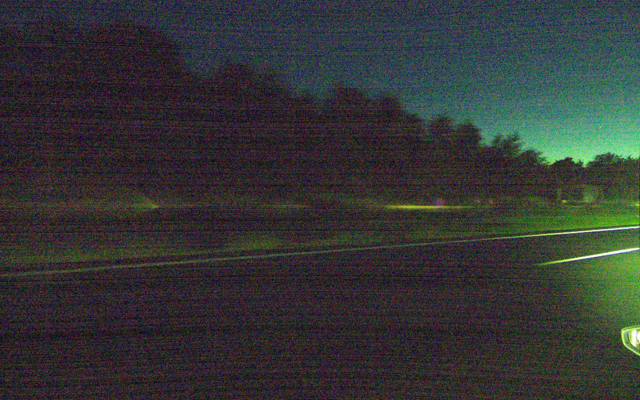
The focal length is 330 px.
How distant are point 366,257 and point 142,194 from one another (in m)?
26.2

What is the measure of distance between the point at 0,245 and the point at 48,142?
24.5 metres

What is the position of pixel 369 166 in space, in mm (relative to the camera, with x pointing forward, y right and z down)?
(42944, 6096, -4505)

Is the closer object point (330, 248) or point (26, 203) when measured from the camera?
point (330, 248)

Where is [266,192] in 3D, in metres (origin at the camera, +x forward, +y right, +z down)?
(35.41, -6.06, -1.06)

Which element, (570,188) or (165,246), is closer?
(165,246)

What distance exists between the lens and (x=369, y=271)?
6.84 meters

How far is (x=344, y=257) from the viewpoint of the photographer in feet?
27.6

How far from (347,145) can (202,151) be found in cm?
1676

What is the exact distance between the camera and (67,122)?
29904 mm

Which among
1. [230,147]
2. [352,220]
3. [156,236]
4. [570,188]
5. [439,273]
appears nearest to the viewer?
[439,273]

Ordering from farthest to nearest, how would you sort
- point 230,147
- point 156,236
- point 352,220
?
point 230,147, point 352,220, point 156,236

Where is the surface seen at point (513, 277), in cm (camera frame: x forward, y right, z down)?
(652, 380, 144)

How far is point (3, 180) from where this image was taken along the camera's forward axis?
24.4 m

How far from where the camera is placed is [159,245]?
27.9ft

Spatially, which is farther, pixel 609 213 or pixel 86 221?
pixel 609 213

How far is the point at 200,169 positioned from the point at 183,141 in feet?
11.1

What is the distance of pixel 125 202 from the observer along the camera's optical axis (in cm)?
2700

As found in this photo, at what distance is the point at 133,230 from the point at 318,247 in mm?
5001

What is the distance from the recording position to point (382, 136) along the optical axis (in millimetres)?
42213

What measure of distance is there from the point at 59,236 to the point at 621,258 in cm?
1433

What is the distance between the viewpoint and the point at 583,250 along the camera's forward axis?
33.7 ft

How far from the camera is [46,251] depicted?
729 centimetres
